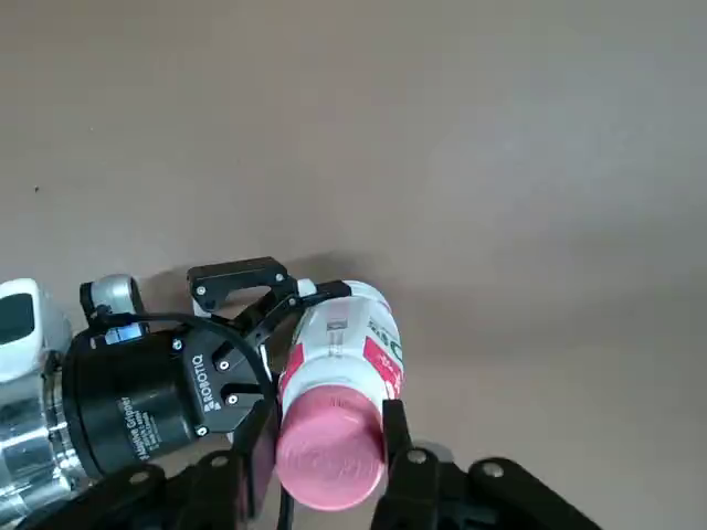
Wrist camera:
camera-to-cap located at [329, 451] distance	0.139 m
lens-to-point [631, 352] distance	0.338 m
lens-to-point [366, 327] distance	0.210 m
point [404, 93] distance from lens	0.337 m
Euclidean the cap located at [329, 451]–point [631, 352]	0.303 m
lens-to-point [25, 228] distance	0.352 m
